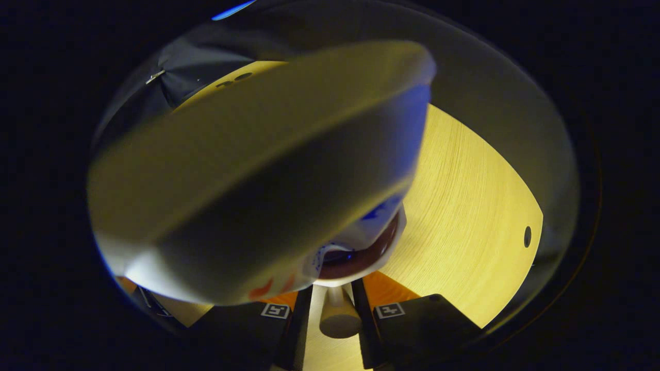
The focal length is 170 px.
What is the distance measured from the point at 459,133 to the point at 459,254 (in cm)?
22.8

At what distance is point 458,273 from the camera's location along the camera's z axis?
5.22 inches

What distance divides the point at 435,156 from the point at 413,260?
0.156 meters

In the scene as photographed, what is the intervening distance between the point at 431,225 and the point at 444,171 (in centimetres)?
8.7

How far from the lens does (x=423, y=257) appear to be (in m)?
0.146

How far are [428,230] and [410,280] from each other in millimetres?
65

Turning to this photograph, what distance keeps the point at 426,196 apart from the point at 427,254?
0.076 meters

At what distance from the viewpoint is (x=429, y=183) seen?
0.583 feet

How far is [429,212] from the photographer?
0.539 feet

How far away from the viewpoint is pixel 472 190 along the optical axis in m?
0.172

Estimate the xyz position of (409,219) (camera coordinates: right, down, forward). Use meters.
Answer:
(0.085, 0.036, 0.163)

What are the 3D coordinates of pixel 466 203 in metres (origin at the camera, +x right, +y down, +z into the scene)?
(0.183, 0.020, 0.166)

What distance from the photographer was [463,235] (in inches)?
5.94

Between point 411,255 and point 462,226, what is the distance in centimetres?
8.5

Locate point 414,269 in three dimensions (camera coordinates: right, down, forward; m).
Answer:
(0.090, 0.096, 0.141)

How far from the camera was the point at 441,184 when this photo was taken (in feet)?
0.580

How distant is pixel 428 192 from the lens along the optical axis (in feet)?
0.569

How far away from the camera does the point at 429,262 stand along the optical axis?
143 millimetres
